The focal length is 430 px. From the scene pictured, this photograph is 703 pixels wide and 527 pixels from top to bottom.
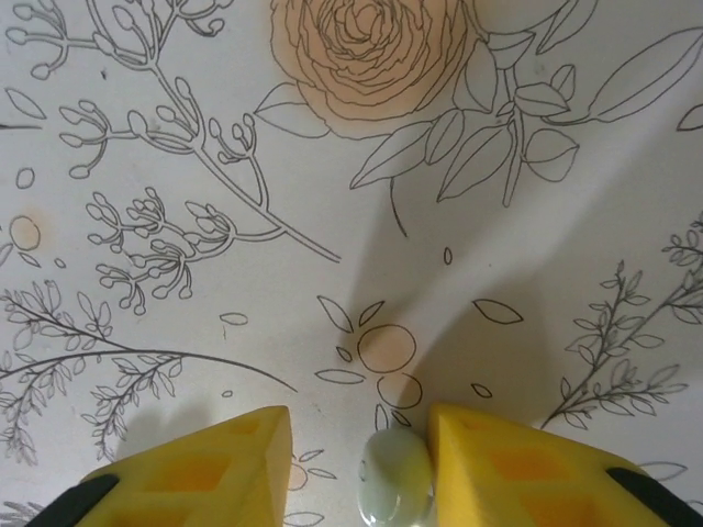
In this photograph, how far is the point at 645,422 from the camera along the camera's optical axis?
0.084 metres

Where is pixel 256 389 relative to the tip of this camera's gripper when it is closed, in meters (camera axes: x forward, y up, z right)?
(0.008, 0.006, -0.024)

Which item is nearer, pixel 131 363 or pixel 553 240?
pixel 553 240

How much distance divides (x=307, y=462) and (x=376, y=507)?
0.066 feet

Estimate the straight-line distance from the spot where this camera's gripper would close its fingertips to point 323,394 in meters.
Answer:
0.011

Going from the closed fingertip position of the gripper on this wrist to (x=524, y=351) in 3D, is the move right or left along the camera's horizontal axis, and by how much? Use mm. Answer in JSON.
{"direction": "right", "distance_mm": 33}

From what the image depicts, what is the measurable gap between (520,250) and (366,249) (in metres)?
0.030

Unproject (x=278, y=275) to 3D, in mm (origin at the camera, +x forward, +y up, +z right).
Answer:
(94, -3, -17)

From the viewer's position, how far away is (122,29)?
0.090 metres

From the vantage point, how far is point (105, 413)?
0.372 ft

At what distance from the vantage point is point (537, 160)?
0.078 metres

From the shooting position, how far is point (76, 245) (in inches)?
4.09

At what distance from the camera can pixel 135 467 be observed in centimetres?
6.6

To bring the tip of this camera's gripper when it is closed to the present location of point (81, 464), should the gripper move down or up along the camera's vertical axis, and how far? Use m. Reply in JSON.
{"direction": "down", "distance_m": 0.021}

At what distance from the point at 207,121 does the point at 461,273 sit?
62mm

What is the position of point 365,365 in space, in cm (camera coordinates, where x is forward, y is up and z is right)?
(9.4, -2.2, 0.2)

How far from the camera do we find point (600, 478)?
0.061m

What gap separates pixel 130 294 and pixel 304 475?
0.201 ft

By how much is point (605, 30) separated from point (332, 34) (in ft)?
0.157

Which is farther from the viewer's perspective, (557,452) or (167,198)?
(167,198)

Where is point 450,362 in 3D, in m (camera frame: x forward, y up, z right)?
(0.090, -0.021, 0.020)

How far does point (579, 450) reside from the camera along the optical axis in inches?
2.70

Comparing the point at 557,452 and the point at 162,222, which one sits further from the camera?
the point at 162,222

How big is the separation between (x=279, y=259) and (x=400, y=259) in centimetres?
2.6

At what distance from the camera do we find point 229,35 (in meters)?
0.085
